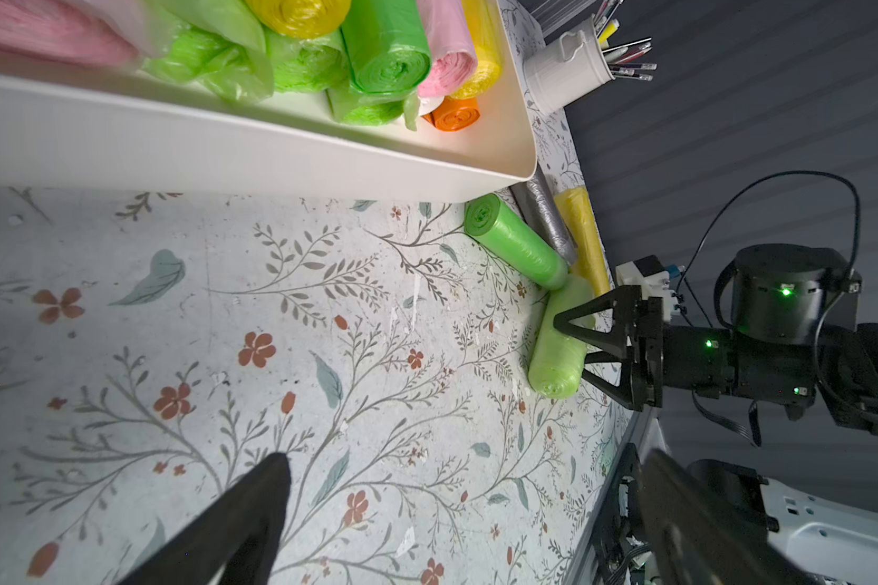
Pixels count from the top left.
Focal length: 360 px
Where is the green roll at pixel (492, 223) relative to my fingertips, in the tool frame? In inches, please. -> right 1.1 in, down 0.8 in, forward 9.2 in
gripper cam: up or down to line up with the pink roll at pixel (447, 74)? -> up
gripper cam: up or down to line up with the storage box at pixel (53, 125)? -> up
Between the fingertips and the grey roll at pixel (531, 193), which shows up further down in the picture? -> the fingertips
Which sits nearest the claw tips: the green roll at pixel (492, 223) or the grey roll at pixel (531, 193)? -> the green roll
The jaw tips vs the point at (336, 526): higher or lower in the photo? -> higher
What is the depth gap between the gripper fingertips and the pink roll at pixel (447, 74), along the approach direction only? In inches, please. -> 8.3 in
